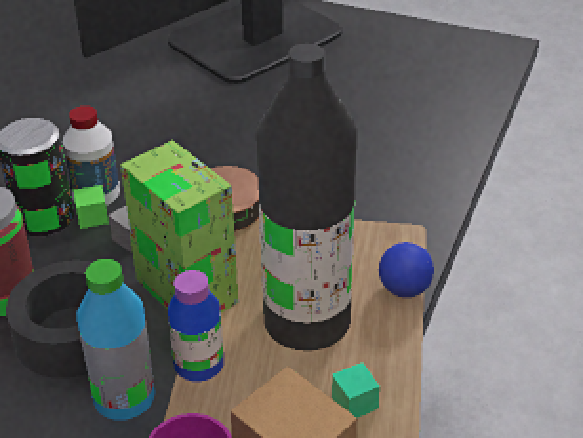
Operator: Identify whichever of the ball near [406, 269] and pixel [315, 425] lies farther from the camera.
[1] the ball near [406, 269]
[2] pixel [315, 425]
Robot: [1] the ball near [406, 269]
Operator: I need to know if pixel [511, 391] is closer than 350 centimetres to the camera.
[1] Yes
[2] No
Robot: [1] Yes
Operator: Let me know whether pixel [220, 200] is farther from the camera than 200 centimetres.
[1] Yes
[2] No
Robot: [2] No
